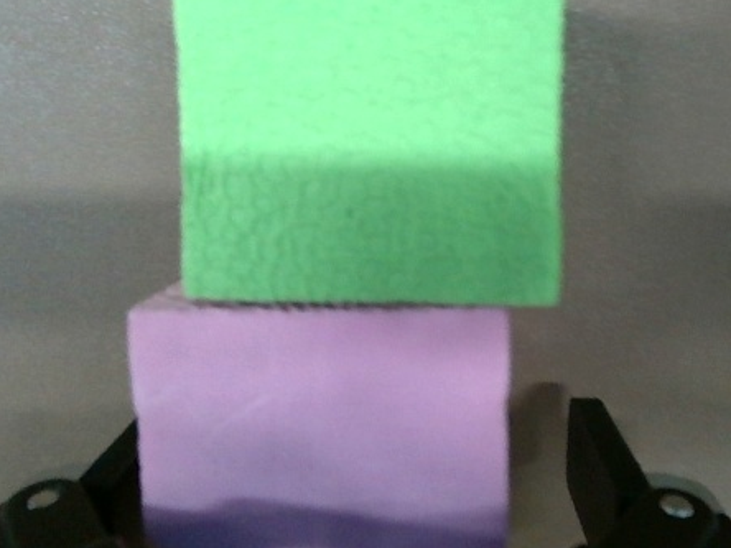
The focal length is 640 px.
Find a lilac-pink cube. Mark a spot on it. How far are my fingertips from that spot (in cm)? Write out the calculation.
Where the fingertips would meet: pixel (381, 429), depth ≈ 16.4 cm
Lilac-pink cube: pixel (320, 412), depth ≈ 9.7 cm
Forward = object depth - fingertip depth = 9.7 - 16.4 = -6.7 cm
Right of the fingertips ≈ -0.5 cm
Down from the fingertips ≈ -2.8 cm
Distance = sqrt(forward^2 + right^2 + down^2) = sqrt((-6.7)^2 + (-0.5)^2 + (-2.8)^2) = 7.3 cm
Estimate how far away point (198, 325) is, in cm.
9.5
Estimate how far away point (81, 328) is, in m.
0.16
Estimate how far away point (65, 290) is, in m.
0.16
